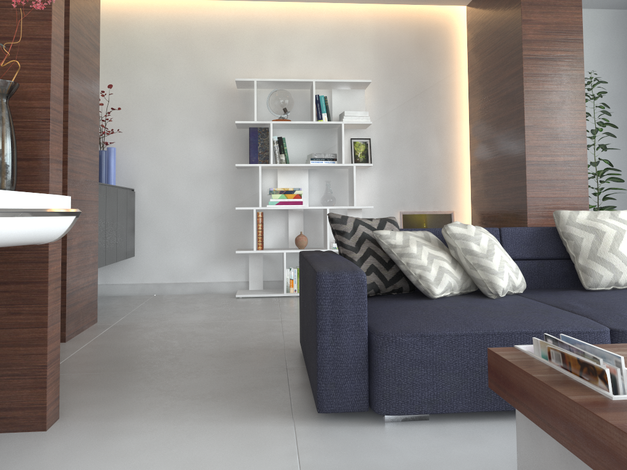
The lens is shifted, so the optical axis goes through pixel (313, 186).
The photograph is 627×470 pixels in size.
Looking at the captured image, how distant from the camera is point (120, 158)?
470 cm

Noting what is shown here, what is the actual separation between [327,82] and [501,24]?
4.75 feet

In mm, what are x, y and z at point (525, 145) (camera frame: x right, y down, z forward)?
(1490, -291, 3798)

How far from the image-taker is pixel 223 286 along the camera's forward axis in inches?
185

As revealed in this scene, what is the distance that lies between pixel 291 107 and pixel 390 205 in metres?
1.26

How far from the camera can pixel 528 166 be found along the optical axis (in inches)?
149

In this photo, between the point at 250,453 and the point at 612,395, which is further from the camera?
the point at 250,453

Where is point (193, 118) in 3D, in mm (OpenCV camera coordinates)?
(-1060, -602, 4764)

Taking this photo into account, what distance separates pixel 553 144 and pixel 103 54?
3.75 metres

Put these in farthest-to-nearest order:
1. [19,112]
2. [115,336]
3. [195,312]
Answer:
1. [195,312]
2. [115,336]
3. [19,112]

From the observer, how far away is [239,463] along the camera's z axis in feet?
4.92

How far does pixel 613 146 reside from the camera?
495 cm

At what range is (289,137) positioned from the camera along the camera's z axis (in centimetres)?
483

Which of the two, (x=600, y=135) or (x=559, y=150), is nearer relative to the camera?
(x=559, y=150)

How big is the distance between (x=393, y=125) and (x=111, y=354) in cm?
315

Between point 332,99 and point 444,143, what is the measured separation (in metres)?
1.10

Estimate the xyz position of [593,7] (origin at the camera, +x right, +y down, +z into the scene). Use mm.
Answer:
(2569, -1647, 4970)

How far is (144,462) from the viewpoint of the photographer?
151 centimetres

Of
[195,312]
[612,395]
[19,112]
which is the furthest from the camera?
[195,312]

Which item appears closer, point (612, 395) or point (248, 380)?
point (612, 395)

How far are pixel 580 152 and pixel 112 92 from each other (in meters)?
3.79

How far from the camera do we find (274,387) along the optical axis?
2.15m

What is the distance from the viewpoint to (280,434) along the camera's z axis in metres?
1.70
